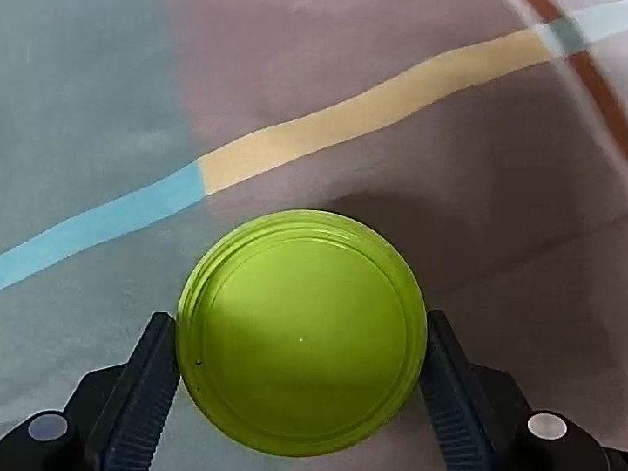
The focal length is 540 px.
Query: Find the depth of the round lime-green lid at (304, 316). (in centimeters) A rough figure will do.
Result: 11 cm
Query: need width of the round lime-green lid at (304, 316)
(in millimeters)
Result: 53 mm
